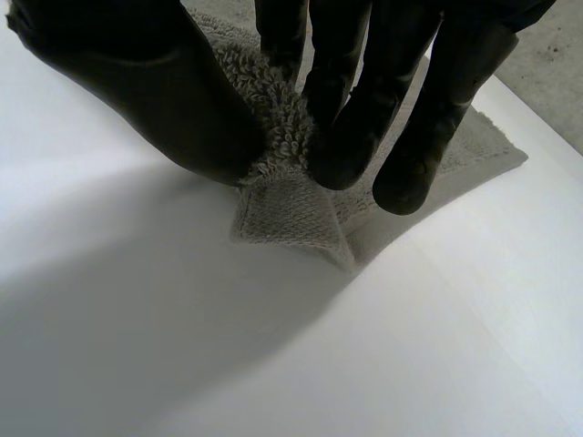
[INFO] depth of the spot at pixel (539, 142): 51 cm
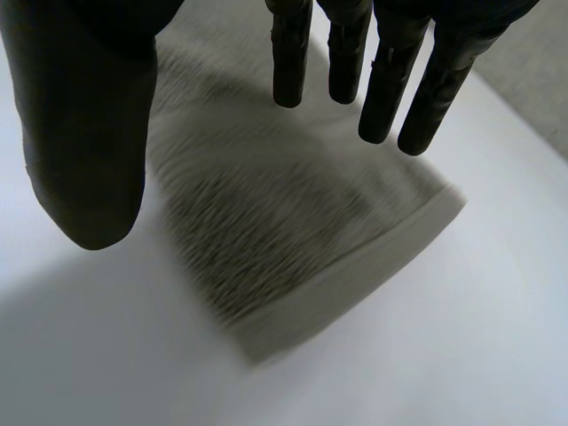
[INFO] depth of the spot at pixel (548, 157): 51 cm
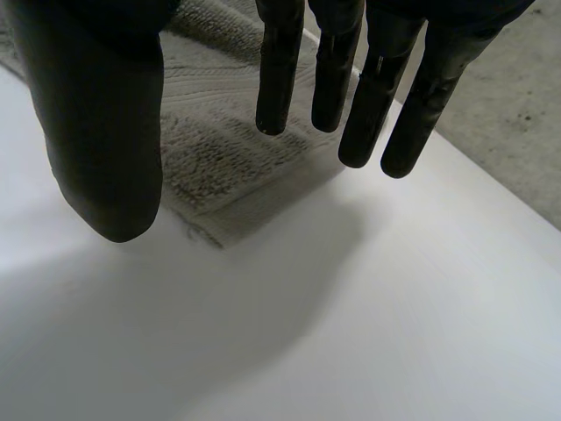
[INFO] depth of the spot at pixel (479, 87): 45 cm
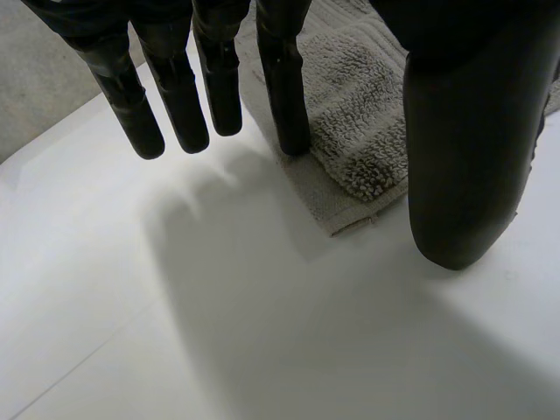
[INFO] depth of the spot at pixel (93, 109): 52 cm
